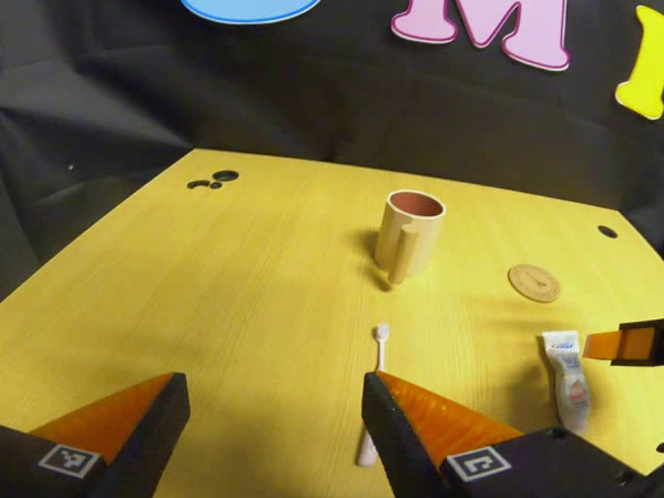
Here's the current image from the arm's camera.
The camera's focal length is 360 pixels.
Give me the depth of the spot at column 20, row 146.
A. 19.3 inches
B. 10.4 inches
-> A
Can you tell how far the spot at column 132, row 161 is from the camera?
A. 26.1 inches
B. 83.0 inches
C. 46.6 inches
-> A
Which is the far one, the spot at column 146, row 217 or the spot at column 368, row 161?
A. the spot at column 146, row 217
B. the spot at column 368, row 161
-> B
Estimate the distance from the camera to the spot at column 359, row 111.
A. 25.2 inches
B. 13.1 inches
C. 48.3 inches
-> A
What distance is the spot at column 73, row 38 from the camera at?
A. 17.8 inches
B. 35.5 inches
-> A
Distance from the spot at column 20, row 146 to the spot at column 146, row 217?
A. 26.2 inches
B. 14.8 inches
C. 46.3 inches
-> B
